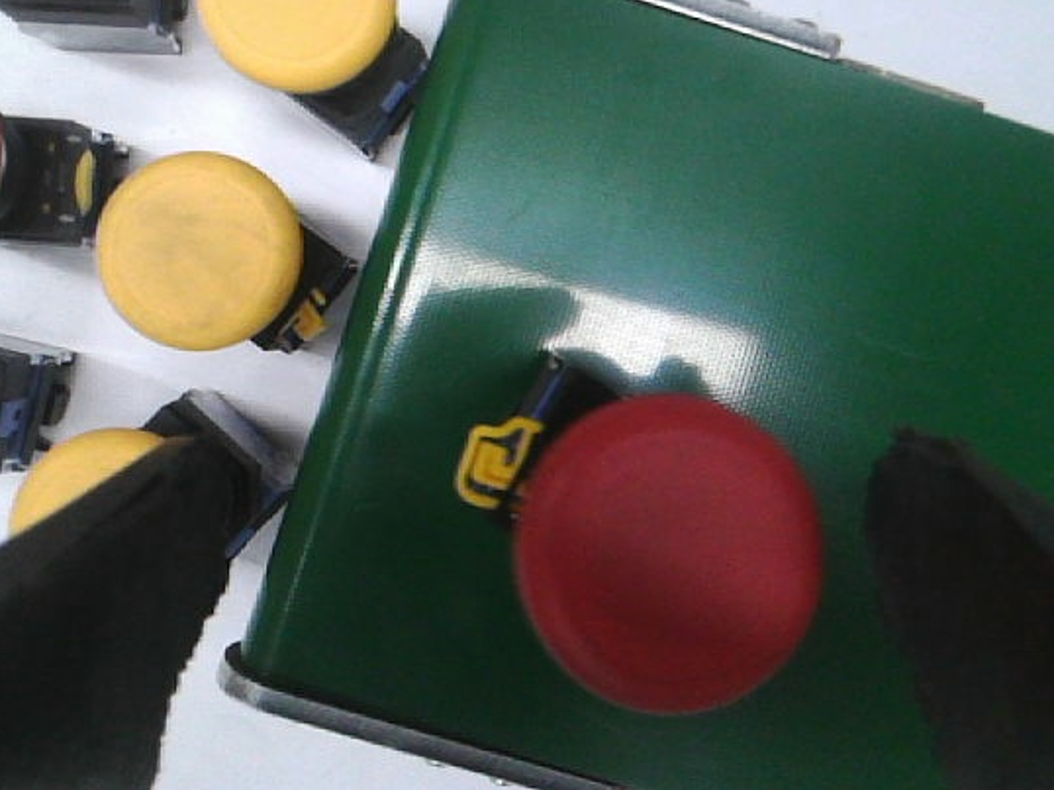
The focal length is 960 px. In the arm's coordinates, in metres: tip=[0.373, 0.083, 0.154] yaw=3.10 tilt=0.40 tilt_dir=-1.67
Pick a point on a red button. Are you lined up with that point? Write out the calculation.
Red button: pixel (665, 549)
Where the gripper would land: (544, 516)
Offset right in the picture ≈ 0.017 m
Offset up in the picture ≈ -0.003 m
Picture right, in the arm's axes = (cos(yaw), sin(yaw)) = (cos(3.10), sin(3.10)) = (-0.999, 0.042)
Picture up, in the arm's axes = (-sin(yaw), cos(yaw)) = (-0.042, -0.999)
Move = offset right × picture right + offset up × picture up = 0.017 × (-0.999, 0.042) + (-0.003) × (-0.042, -0.999) = (-0.017, 0.004) m
New position = tip + move = (0.373, 0.083) + (-0.017, 0.004) = (0.356, 0.087) m
Length of the move = √((-0.017)² + 0.004²) = 0.017 m
Lined up (within 0.02 m)? 0.017 < 0.02, so yes
